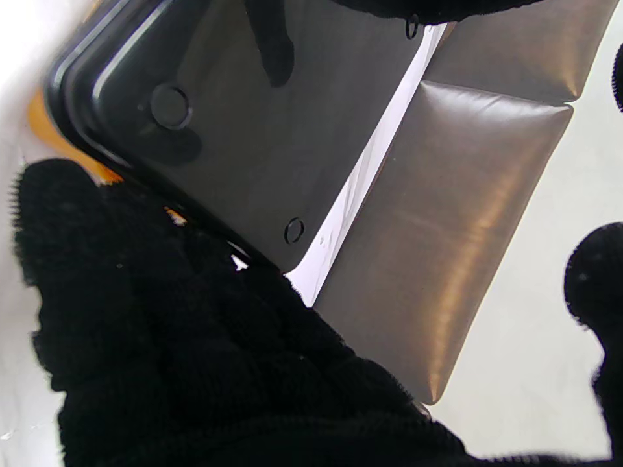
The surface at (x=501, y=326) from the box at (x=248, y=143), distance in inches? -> As the crow flies, the surface at (x=501, y=326) to the box at (x=248, y=143) is 13.6 in.
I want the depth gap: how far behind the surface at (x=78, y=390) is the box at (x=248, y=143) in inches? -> The box at (x=248, y=143) is farther from the camera than the surface at (x=78, y=390) by 2.2 in.
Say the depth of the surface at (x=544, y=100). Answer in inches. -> The surface at (x=544, y=100) has a depth from the camera of 16.8 in.
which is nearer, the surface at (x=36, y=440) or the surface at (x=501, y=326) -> Comparing the surface at (x=36, y=440) and the surface at (x=501, y=326), the smaller distance from the camera belongs to the surface at (x=36, y=440).
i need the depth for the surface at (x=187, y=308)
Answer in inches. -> The camera is separated from the surface at (x=187, y=308) by 3.5 in.
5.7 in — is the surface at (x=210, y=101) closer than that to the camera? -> Yep.
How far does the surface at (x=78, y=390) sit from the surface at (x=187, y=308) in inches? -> The distance separating the surface at (x=187, y=308) and the surface at (x=78, y=390) is roughly 1.1 in.
